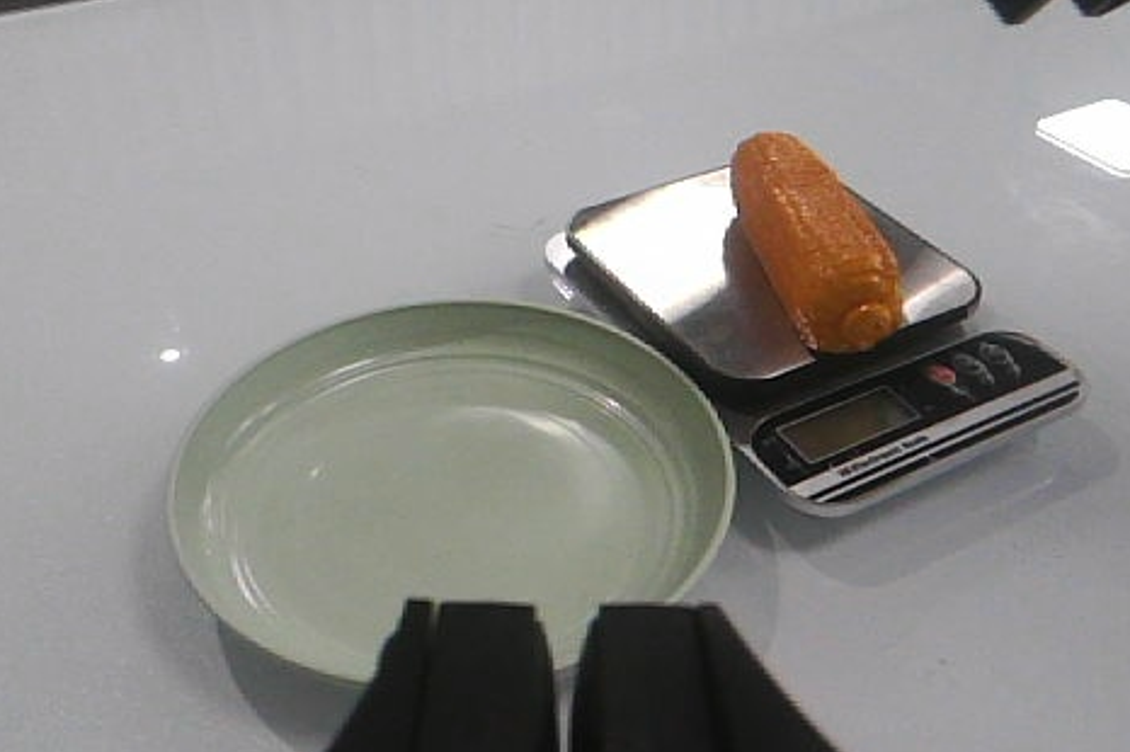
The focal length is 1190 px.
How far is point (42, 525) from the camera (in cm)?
43.9
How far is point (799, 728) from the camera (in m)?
0.09
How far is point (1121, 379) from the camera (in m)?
0.51
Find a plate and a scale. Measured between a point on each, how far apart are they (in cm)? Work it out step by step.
Plate: at (435, 449), depth ~ 46.0 cm
Scale: at (845, 430), depth ~ 44.5 cm
Offset across the image ~ 15.5 cm
Depth offset = 46.0 - 44.5 = 1.5 cm
Total distance = sqrt(offset across the image**2 + depth offset**2) = sqrt(15.5**2 + 1.5**2) = 15.6 cm
